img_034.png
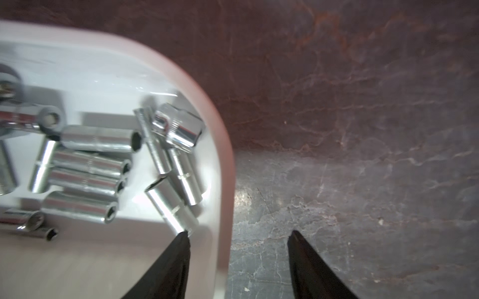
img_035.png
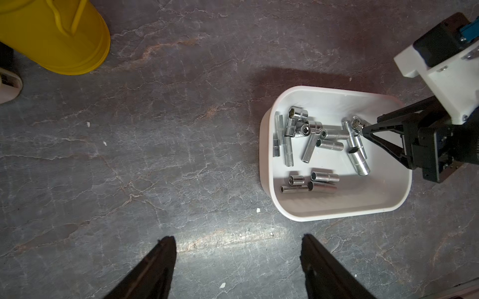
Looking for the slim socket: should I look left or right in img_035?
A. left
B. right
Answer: B.
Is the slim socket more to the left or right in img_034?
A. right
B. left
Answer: B.
